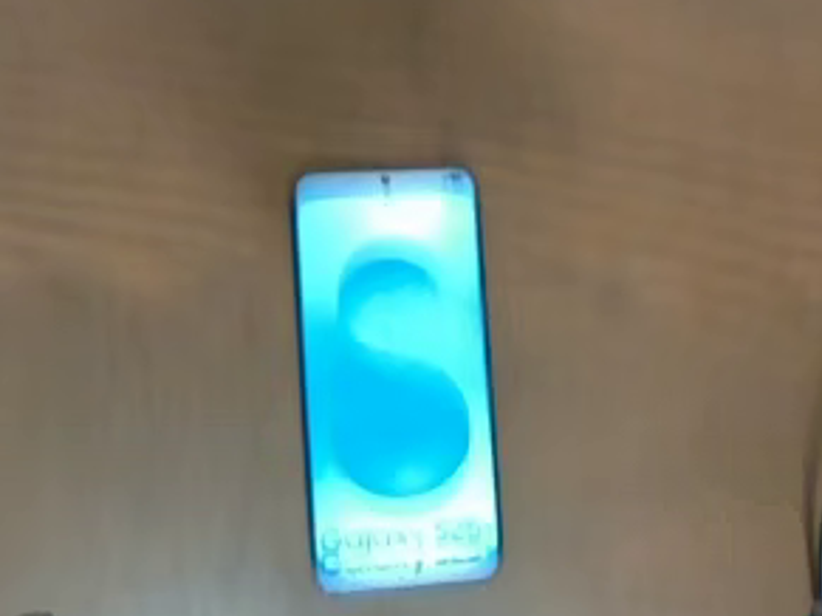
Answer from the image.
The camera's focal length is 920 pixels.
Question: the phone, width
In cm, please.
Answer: ~7.3cm

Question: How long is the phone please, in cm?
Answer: ~16.3cm

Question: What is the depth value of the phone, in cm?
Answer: ~35.9cm

